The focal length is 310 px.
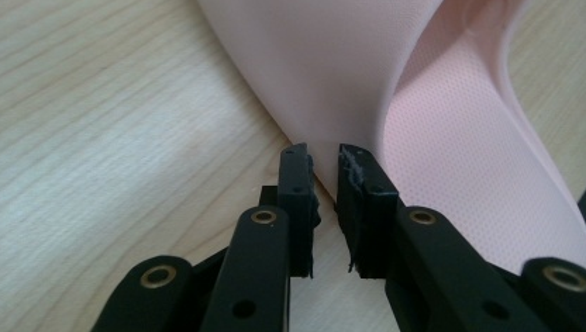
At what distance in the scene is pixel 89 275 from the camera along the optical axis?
10.4 centimetres

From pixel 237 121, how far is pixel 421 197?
8.6cm

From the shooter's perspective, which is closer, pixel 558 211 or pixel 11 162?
pixel 11 162

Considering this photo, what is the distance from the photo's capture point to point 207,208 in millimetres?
118

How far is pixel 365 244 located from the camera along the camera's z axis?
0.263 ft

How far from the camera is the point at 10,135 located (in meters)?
0.11

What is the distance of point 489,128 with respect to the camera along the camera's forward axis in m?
0.16

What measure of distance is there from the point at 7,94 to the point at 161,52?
54 millimetres

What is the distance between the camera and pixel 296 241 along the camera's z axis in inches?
3.18

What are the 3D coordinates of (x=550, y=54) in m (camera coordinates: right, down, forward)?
(0.158, -0.069, 0.186)

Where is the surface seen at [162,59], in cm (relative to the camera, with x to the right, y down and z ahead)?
(-5.3, -4.3, 12.4)

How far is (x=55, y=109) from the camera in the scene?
0.364 feet

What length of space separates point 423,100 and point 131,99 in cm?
13.4

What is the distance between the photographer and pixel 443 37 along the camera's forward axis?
0.543ft

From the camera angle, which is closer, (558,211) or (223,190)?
(223,190)

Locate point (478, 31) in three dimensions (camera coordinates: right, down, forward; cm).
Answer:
(10.6, -7.7, 17.3)

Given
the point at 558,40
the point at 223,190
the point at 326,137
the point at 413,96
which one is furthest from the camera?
the point at 558,40

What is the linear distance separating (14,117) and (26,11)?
0.04 metres

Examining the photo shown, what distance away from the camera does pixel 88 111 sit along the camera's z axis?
0.11 metres

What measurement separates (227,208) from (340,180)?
49mm

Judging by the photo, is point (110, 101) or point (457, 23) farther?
point (457, 23)

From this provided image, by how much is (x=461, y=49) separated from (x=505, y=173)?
0.233 ft

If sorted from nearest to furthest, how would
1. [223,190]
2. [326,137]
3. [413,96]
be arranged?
1. [326,137]
2. [223,190]
3. [413,96]
